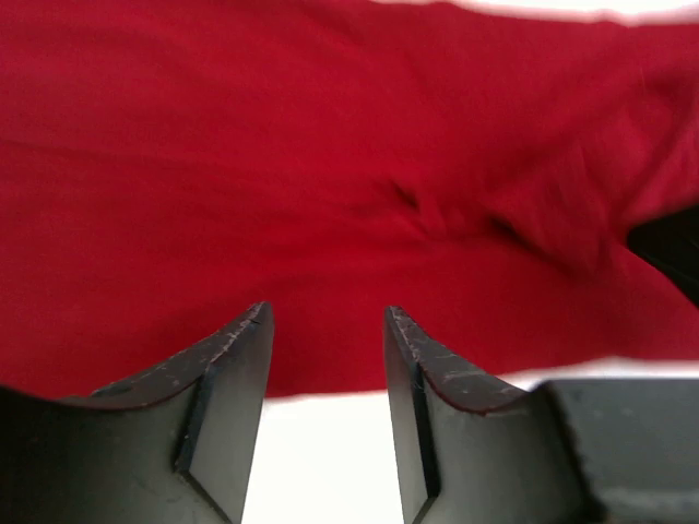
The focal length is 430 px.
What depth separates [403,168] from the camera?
24.5 centimetres

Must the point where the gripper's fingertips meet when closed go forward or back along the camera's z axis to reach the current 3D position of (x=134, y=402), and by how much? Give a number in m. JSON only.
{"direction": "back", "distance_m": 0.084}

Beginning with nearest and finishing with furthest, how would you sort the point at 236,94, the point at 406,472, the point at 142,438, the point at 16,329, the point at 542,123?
the point at 142,438
the point at 406,472
the point at 16,329
the point at 236,94
the point at 542,123

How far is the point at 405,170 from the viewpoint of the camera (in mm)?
245

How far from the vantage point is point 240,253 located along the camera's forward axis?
219 millimetres

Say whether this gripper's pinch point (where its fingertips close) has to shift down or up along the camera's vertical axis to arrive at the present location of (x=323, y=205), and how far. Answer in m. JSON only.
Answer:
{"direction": "up", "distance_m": 0.049}

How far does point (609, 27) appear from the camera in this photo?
302 millimetres

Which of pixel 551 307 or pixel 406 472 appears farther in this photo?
pixel 551 307

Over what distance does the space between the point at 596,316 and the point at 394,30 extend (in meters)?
0.213

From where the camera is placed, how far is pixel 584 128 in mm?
279

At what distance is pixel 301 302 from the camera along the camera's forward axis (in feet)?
0.727

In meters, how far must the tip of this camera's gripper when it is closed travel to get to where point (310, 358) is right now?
0.077

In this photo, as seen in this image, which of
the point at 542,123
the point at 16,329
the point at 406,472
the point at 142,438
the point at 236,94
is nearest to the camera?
the point at 142,438

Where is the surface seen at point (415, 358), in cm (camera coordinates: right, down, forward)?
(1.6, 2.0, 9.4)

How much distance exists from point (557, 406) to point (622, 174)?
0.304 metres

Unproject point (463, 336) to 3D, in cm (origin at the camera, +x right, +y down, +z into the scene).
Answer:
(6.8, 3.9, 23.7)

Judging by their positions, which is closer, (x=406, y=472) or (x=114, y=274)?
(x=406, y=472)

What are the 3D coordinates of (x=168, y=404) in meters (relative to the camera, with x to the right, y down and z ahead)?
(-0.026, 0.021, 0.064)

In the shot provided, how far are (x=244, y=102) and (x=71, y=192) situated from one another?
3.88 inches

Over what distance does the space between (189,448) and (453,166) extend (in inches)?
8.82

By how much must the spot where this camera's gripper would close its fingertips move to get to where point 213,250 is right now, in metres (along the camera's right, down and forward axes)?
(-0.059, -0.025, 0.067)

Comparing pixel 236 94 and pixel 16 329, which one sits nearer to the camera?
pixel 16 329

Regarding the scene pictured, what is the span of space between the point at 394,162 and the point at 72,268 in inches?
6.89

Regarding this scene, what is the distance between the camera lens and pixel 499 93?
0.271m

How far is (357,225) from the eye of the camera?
0.233 metres

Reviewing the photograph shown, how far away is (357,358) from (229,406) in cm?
13.9

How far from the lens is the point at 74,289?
20.1cm
